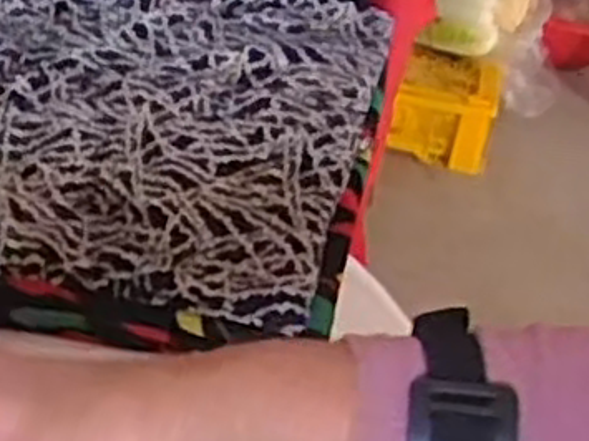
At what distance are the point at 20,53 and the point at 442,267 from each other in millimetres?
615

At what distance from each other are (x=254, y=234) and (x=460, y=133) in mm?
758

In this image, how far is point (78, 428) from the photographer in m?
0.379

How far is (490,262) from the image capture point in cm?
125.5

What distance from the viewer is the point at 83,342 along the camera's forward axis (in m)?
0.607

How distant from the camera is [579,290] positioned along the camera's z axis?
4.254 ft

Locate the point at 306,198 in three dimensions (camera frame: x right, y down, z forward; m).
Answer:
(0.006, -0.012, 0.644)

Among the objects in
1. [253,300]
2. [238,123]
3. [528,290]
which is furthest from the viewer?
[528,290]

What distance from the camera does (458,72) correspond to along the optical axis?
1.413 meters

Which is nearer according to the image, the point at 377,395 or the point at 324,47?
the point at 377,395

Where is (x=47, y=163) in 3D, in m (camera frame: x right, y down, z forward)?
(-0.146, -0.034, 0.679)

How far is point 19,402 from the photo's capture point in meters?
0.383

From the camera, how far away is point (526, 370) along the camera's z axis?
401mm

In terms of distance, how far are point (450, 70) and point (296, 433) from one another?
3.479 feet

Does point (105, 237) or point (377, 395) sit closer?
point (377, 395)

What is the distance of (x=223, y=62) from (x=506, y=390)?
39.6cm

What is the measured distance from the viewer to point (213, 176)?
2.176 feet

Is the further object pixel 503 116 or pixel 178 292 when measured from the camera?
pixel 503 116

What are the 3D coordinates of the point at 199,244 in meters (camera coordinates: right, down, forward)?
(-0.051, 0.013, 0.626)

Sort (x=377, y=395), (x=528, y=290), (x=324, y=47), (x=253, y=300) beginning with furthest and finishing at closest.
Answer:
(x=528, y=290)
(x=324, y=47)
(x=253, y=300)
(x=377, y=395)

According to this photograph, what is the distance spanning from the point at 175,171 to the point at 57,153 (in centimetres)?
7.6

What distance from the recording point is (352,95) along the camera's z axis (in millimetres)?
722

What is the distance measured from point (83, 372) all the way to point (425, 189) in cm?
92.4
